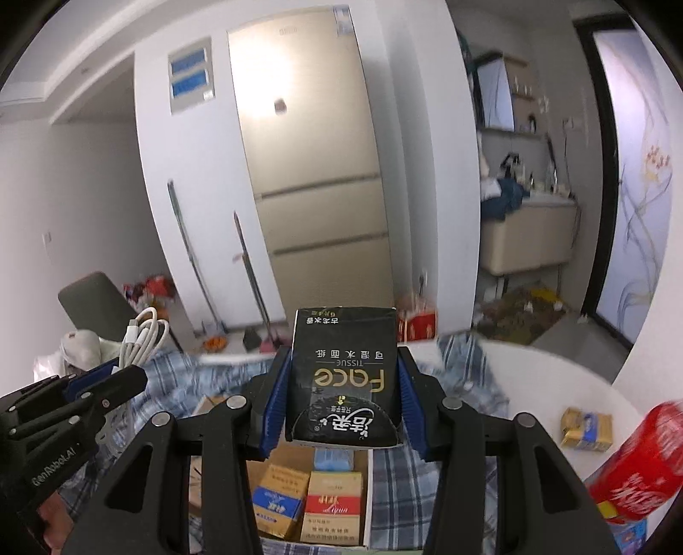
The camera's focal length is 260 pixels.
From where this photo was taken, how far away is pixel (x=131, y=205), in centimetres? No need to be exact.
228
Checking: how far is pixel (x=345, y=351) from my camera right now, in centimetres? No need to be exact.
11
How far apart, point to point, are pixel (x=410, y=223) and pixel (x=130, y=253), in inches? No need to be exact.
118
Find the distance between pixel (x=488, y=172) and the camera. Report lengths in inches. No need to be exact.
40
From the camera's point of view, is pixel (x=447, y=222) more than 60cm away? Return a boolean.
True
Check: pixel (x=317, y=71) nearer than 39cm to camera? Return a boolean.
False
